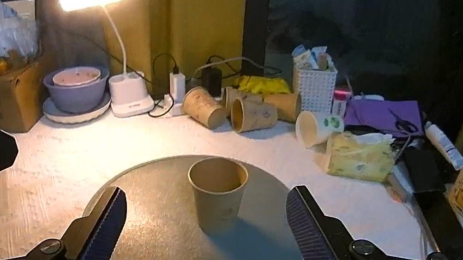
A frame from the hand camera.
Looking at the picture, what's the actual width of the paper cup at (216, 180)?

2.3 inches

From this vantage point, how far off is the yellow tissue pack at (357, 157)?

16.8 inches

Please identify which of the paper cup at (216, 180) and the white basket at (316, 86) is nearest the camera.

the paper cup

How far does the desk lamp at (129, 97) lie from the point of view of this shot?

26.6 inches

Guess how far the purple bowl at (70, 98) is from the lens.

23.0 inches

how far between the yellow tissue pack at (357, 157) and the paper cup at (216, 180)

9.8 inches

